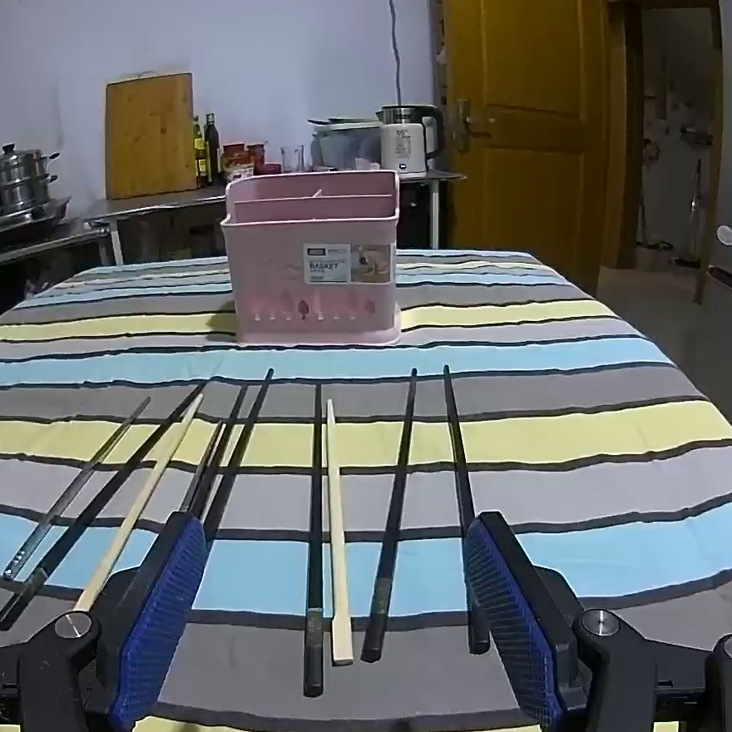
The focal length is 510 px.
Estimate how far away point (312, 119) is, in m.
1.709
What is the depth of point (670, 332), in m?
2.159
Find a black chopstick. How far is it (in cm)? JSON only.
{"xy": [314, 678], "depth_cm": 17.3}
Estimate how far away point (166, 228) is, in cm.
161.7
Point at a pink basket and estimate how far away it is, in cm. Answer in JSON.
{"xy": [309, 242], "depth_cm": 39.6}
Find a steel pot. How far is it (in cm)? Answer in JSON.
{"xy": [13, 182], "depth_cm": 120.9}
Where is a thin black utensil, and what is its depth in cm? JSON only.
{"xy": [374, 636], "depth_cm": 18.9}
